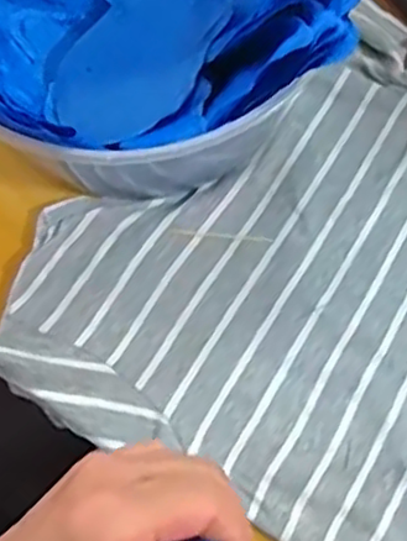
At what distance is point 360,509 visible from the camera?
38.7 cm

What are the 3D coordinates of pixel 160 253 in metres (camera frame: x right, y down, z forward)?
(-0.024, -0.010, 0.425)

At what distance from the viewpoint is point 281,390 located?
15.94 inches

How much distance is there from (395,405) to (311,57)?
0.187m

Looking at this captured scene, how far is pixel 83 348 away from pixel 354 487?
156 mm

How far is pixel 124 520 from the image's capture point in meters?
0.276

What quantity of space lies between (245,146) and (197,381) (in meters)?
0.138

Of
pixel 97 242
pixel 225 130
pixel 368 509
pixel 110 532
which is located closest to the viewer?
pixel 110 532

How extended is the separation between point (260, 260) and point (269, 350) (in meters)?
0.051

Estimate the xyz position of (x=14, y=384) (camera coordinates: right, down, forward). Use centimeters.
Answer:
(-10.0, 6.0, 40.9)

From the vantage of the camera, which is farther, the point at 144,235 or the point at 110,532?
the point at 144,235

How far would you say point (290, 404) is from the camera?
0.403m

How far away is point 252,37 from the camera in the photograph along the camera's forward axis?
38.3 cm

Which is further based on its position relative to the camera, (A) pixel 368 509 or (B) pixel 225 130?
(A) pixel 368 509

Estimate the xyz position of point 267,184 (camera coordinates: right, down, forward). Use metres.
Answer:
(0.037, -0.050, 0.439)

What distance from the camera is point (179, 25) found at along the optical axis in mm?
411

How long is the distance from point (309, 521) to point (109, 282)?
16.1 centimetres

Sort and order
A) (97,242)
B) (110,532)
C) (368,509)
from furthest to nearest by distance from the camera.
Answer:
(97,242)
(368,509)
(110,532)

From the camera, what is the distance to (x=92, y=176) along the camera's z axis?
420 millimetres

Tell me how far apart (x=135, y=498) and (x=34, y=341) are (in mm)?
152

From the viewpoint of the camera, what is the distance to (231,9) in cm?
40.7

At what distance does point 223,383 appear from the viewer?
0.405 meters
